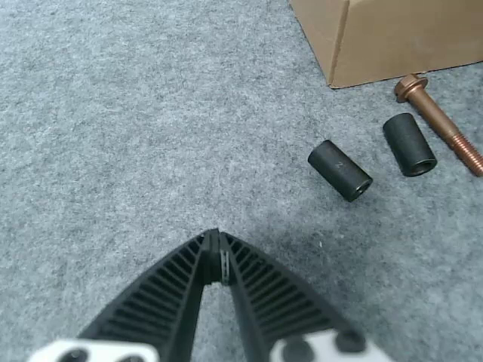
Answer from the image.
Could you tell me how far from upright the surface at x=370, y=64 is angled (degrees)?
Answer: 9°.
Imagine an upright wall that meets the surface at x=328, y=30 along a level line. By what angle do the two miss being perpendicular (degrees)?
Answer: 86°.
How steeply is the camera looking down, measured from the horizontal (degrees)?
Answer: 61°.
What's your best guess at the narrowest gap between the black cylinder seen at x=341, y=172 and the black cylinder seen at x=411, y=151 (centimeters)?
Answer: 2.4 centimetres.
